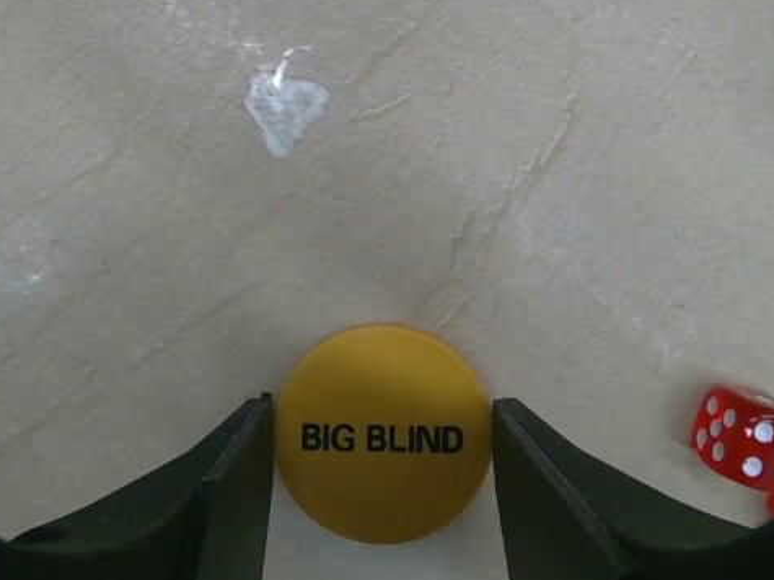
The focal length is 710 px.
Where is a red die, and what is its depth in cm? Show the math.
Location: (752, 434)
Opposite edges: (736, 481), (769, 398)
Apparent span = √((769 - 736)² + (481 - 398)²) = 89 px
Physical span ≈ 1.9 cm
Depth = focal length · physical span / apparent span = 710 · 1.9 / 89 = 15.2 cm
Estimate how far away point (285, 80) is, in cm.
15.0
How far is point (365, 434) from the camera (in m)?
0.148
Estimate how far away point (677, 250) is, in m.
0.157
